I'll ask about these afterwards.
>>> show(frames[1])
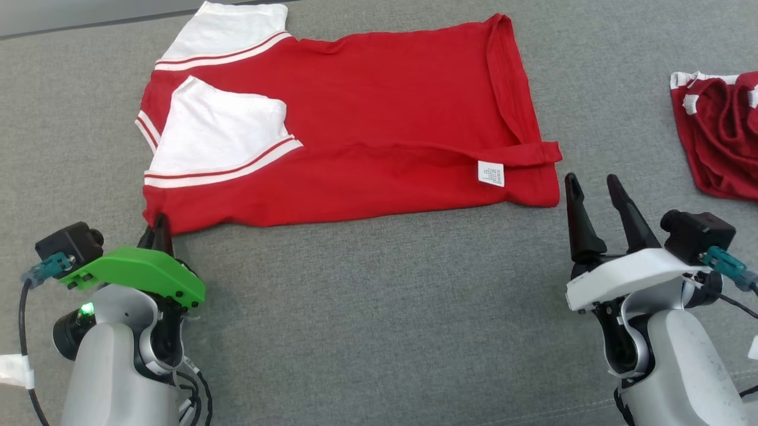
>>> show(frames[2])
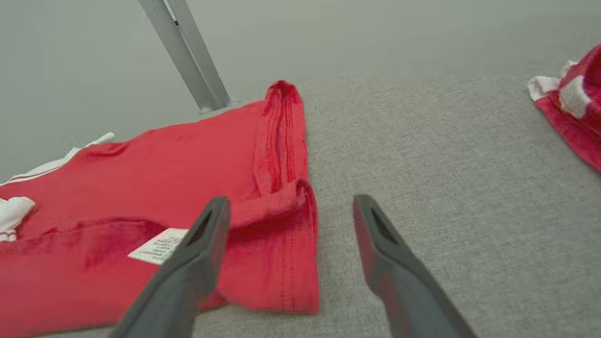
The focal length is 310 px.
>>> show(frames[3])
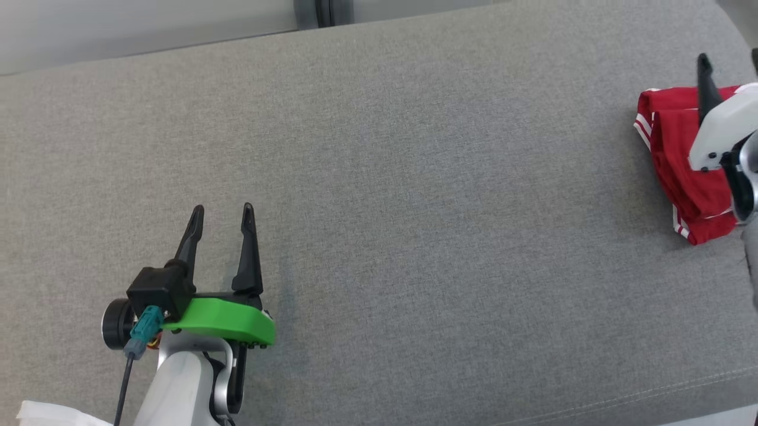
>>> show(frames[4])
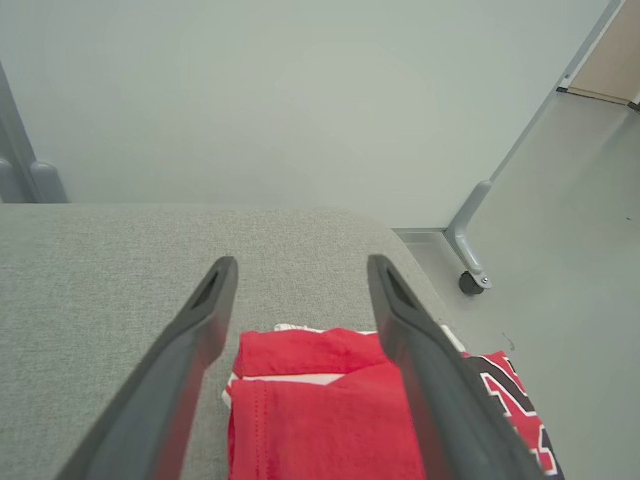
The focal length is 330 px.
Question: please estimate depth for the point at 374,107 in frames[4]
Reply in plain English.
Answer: From the lens, the point at 374,107 in frames[4] is about 63.6 centimeters away.

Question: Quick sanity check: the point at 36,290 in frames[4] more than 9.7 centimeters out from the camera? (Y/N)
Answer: Y.

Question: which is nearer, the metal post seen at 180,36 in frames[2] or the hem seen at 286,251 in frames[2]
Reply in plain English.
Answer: Between the hem seen at 286,251 in frames[2] and the metal post seen at 180,36 in frames[2], the nearer to the camera turns out to be the hem.

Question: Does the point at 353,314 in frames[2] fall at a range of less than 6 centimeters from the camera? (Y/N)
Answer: N.

